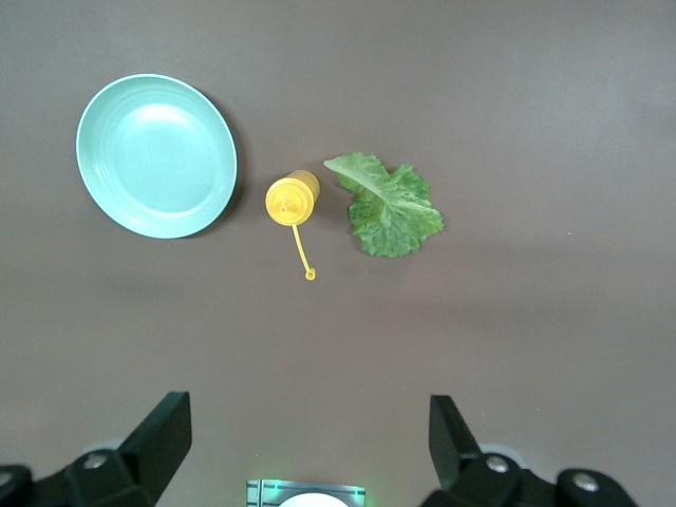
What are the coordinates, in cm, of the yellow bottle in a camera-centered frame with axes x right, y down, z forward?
[-4.6, -5.7, 39.0]
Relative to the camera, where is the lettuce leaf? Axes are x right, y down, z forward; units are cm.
[6.8, -5.1, 53.0]
